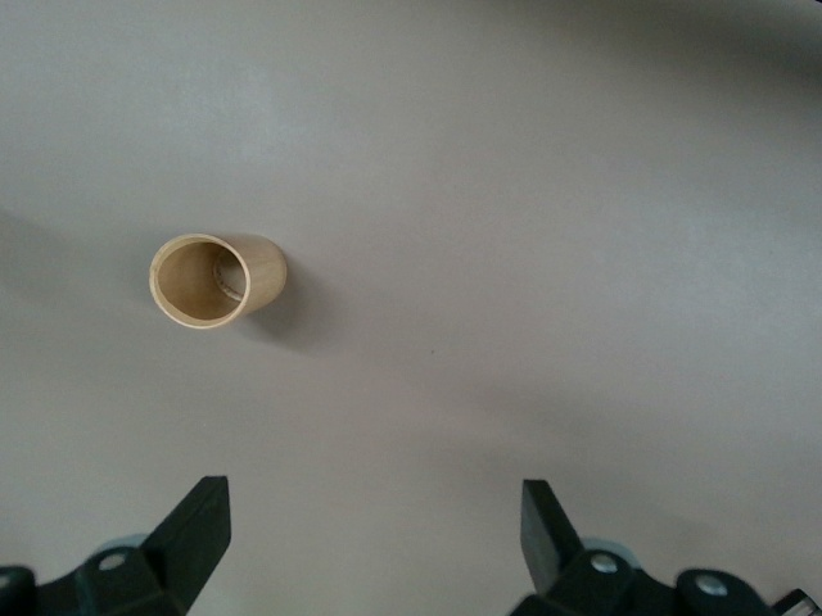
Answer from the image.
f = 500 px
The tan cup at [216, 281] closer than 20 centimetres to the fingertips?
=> no
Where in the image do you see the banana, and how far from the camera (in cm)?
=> I can't tell, because I don't see any banana.
